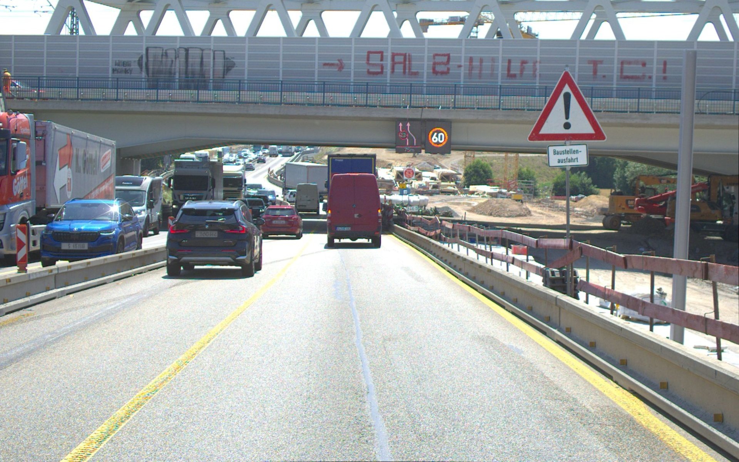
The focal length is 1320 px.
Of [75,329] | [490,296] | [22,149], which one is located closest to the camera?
[75,329]

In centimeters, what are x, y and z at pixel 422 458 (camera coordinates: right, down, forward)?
(34, 141, 805)

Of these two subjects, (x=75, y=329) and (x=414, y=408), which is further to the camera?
(x=75, y=329)

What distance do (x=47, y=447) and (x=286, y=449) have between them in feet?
4.86

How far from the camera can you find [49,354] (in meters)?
13.2

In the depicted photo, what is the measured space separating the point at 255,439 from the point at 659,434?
273 cm

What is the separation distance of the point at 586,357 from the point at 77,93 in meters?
65.8

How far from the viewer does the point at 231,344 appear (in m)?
14.5

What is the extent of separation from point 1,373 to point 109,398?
1836 mm

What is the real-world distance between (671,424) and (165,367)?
5.04 m

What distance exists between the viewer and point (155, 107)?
71.5 metres

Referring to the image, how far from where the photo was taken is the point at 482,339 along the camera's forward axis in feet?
50.2

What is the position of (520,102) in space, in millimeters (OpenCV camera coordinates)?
(8167, -6548, 70300)

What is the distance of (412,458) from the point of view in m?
8.04

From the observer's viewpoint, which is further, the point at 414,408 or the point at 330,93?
the point at 330,93

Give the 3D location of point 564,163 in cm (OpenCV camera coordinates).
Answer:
(284, -90, 1892)

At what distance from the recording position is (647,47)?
257 ft

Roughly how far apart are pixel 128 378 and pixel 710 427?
205 inches

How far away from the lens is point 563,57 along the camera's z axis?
79.5m

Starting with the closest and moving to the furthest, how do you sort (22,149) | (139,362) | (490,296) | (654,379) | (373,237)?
(654,379) < (139,362) < (490,296) < (22,149) < (373,237)

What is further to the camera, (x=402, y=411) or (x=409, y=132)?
(x=409, y=132)

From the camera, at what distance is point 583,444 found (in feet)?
27.9

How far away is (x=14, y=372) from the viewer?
1184 centimetres
